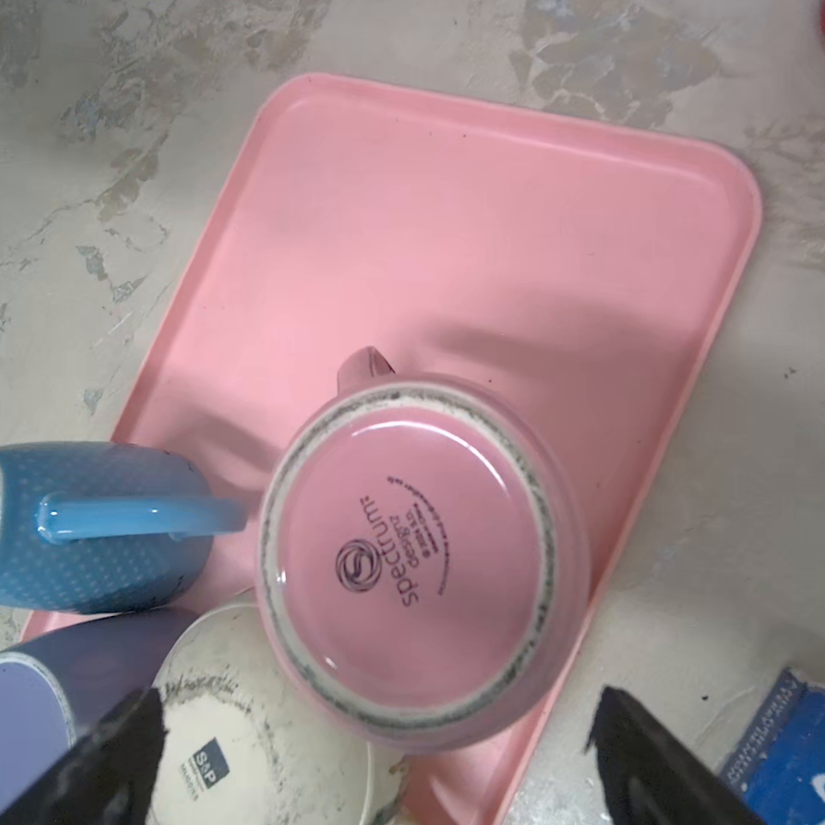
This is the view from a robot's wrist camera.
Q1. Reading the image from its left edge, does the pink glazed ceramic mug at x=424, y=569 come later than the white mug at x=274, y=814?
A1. Yes

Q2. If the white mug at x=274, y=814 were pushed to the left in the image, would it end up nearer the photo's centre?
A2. No

